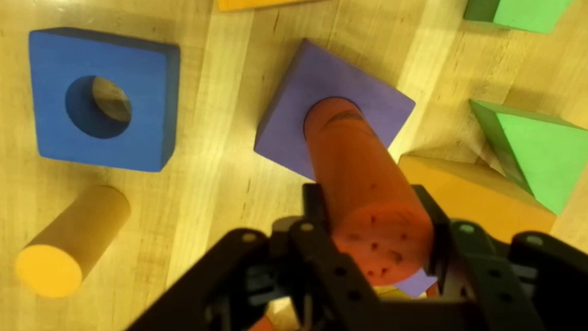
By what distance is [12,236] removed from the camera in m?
0.298

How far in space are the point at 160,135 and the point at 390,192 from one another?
15.4 centimetres

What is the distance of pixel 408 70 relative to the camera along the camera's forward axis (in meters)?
0.258

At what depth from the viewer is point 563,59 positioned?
0.847 feet

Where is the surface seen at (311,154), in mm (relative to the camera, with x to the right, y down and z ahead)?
(9, -6, 197)

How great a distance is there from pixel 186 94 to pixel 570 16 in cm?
25.9

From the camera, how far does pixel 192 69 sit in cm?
25.3

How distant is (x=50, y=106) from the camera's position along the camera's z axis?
8.76 inches

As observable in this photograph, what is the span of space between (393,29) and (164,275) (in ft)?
0.855

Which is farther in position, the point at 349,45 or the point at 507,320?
the point at 349,45

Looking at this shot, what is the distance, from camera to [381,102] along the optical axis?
0.227 metres

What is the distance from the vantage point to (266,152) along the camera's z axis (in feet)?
0.776

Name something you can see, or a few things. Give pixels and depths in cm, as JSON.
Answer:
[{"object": "purple square block", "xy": [286, 132], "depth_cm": 23.2}, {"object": "tall red cylinder", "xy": [356, 163], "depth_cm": 15.4}]

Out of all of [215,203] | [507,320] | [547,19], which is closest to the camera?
[507,320]

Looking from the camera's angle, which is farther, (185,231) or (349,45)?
(185,231)

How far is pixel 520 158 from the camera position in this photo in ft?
0.797

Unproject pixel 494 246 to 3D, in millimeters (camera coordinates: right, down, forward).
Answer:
(66, 27, 123)
